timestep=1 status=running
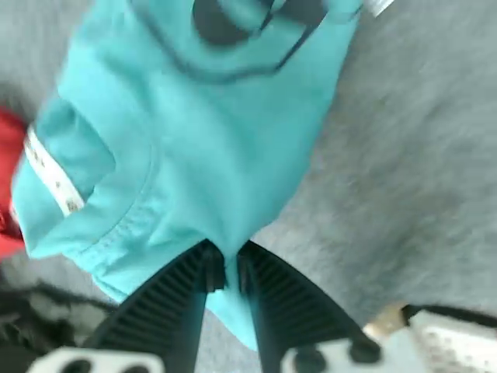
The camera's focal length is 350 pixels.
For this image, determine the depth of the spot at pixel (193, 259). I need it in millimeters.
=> 115 mm
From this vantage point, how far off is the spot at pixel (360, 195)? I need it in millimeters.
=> 217 mm
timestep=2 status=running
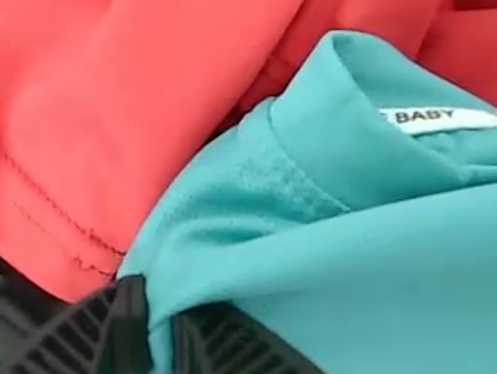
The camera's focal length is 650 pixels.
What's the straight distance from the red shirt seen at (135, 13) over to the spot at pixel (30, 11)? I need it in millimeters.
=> 36 mm
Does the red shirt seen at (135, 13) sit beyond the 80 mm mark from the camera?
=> yes
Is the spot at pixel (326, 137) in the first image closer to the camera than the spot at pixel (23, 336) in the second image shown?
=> no
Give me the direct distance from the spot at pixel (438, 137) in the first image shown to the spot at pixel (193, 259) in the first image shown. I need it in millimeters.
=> 164 mm
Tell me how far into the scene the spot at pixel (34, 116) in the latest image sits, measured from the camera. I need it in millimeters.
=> 143 mm
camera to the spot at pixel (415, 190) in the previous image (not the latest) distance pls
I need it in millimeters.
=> 212 mm
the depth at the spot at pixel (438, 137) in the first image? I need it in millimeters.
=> 203 mm
